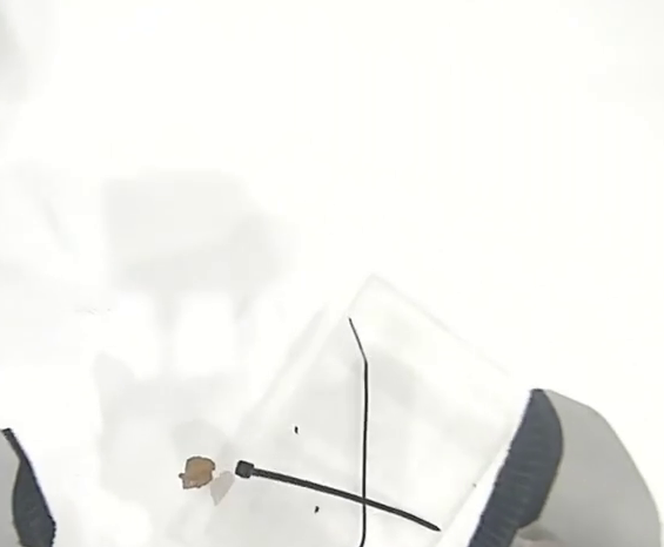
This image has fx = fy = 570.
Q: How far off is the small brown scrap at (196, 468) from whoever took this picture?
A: 20.1cm
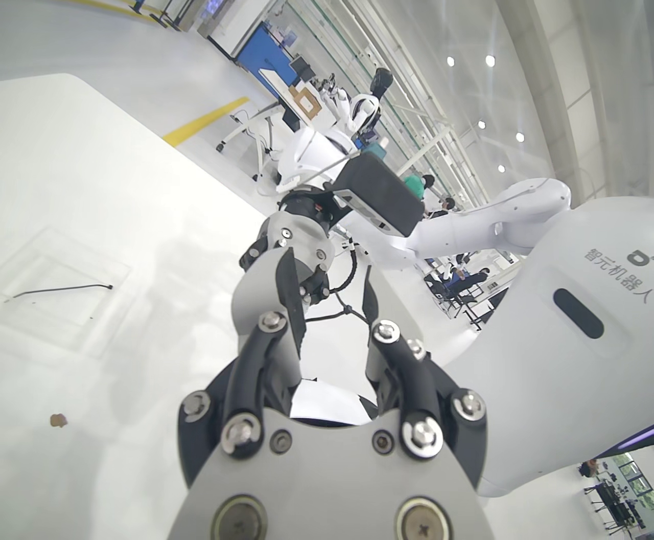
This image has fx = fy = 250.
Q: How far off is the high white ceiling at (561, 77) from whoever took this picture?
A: 320.5cm
